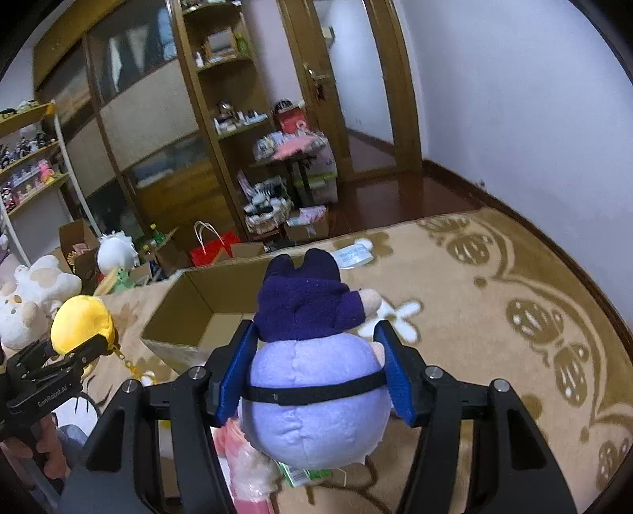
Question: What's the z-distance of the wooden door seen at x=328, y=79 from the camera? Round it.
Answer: Approximately 146 centimetres.

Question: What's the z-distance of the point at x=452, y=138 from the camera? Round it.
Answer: Approximately 142 centimetres.

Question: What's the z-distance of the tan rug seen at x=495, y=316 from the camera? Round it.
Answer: Approximately 26 centimetres.

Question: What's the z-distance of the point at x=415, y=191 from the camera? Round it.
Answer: Approximately 168 centimetres.

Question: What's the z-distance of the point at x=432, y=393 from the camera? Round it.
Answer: Approximately 6 centimetres.

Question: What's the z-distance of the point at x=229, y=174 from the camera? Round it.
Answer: Approximately 126 centimetres.

